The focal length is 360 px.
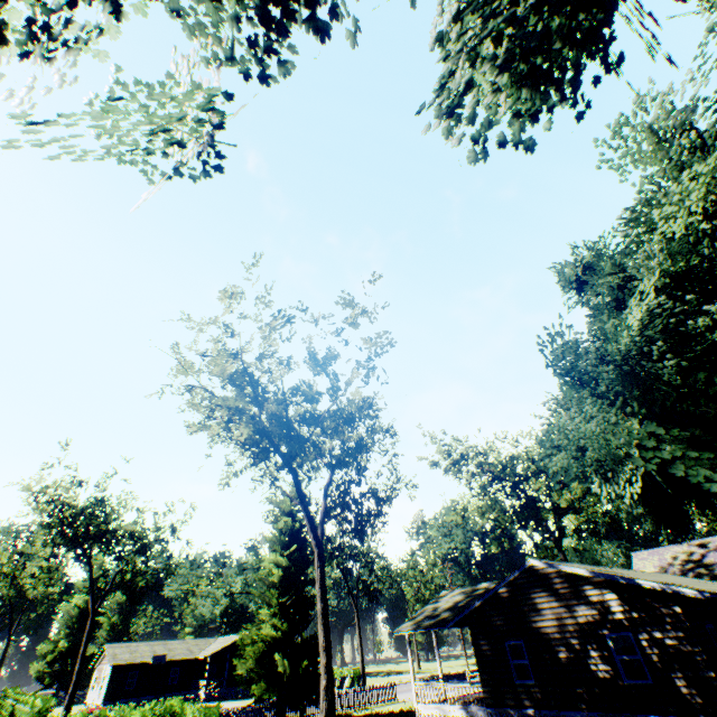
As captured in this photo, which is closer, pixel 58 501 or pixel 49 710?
pixel 49 710

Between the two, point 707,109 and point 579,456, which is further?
point 579,456

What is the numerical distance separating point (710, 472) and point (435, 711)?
746 inches

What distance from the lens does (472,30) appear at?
813 cm

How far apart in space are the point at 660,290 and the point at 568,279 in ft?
28.8

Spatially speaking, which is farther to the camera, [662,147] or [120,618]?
[120,618]

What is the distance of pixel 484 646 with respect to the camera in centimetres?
1894

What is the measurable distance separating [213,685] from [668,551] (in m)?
60.2

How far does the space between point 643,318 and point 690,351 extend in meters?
2.91

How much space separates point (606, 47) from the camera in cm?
641

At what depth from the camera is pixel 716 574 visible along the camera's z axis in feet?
130

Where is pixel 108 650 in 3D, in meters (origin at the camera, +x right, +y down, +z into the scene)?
(-32.30, 37.65, 46.25)

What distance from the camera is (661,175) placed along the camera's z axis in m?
17.4

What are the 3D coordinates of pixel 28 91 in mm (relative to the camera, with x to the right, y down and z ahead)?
(-5730, -4641, 6227)

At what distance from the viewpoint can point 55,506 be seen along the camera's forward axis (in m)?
37.2

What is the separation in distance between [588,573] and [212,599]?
73111 millimetres

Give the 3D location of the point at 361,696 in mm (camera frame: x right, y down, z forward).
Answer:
(232, 28015, 29734)

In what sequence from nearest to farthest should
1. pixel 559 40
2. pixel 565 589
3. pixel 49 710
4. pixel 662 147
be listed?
pixel 559 40 < pixel 565 589 < pixel 662 147 < pixel 49 710

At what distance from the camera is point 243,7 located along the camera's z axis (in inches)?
277

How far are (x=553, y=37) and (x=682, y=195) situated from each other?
16.3 m

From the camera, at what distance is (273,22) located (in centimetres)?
663

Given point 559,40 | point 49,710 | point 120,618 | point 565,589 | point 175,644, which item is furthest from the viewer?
point 120,618

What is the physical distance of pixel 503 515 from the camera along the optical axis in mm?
44719
